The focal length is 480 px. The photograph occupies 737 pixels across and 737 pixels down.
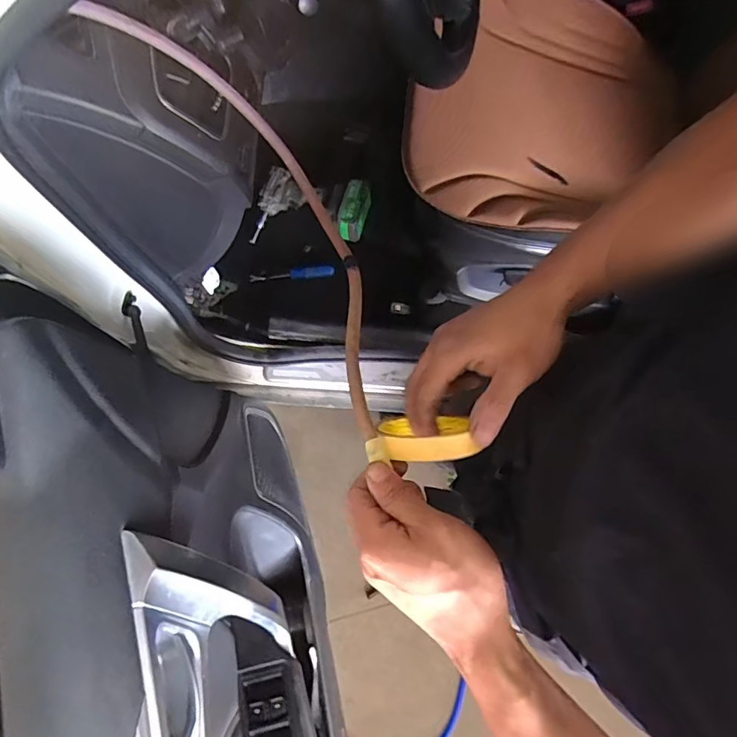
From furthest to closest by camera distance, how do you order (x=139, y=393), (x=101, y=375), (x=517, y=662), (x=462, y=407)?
(x=462, y=407)
(x=139, y=393)
(x=101, y=375)
(x=517, y=662)

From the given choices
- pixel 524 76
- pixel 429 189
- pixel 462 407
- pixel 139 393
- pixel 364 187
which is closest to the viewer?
pixel 139 393

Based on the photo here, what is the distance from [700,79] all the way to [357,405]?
1.039m

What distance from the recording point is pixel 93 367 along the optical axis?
0.391 meters

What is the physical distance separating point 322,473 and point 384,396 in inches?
17.06

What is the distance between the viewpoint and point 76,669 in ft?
0.975

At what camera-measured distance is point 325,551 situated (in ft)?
4.324

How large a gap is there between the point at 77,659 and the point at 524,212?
0.800 meters

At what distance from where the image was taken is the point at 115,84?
0.399m

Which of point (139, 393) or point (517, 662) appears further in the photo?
point (139, 393)

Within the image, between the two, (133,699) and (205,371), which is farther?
(205,371)

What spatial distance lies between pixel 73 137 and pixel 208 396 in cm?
32.5

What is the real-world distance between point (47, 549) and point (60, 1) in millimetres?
395

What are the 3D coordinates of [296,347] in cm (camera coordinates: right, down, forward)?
(-15.6, -4.4, 101.8)

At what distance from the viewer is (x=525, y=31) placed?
0.866m

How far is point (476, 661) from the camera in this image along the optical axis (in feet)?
0.927

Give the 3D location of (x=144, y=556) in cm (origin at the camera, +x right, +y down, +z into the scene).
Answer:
(-17.3, 14.6, 35.8)

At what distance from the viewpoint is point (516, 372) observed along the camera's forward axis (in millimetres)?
357

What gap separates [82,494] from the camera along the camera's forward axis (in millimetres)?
339

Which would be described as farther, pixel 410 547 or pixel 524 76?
pixel 524 76

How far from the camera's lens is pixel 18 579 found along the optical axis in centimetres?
29.8

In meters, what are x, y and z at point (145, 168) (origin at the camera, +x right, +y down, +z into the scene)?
(-0.225, -0.201, 0.476)

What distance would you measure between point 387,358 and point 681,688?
2.694 ft
